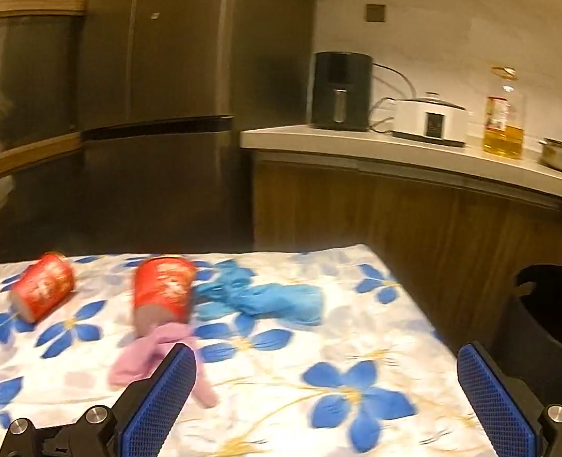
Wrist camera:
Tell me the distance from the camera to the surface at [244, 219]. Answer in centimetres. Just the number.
100.0
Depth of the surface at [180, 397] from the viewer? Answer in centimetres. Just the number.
9.4
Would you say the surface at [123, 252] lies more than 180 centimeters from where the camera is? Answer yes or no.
No.
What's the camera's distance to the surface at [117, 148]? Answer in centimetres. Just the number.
98.3
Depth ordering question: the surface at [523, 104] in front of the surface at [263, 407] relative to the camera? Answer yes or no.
No.
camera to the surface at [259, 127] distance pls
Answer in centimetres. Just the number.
100.5
